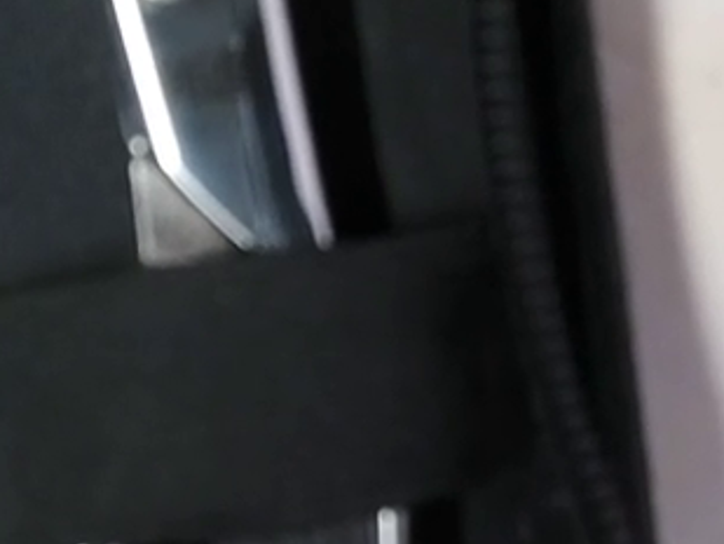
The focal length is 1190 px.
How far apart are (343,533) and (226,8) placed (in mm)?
39

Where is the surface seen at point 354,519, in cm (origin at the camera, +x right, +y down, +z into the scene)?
(-0.1, 1.7, 8.4)

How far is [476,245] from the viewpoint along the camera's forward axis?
0.269 ft

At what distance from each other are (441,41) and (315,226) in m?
0.016

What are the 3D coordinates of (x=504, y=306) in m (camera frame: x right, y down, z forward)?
(0.010, 0.002, 0.082)

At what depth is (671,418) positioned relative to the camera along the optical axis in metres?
0.092

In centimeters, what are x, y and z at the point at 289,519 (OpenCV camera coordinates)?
(-0.5, 1.7, 8.4)

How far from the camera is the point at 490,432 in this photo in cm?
8.3

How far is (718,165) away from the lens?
0.296 feet

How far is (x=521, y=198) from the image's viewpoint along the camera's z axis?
8.0 centimetres

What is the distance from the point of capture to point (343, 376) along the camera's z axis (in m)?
0.083

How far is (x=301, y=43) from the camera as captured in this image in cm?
8.3

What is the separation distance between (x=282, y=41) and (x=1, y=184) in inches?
0.95

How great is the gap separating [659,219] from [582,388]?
0.016 m

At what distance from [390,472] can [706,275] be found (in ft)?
0.097

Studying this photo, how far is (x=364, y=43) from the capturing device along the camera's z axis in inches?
3.27

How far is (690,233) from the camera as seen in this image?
0.091 m
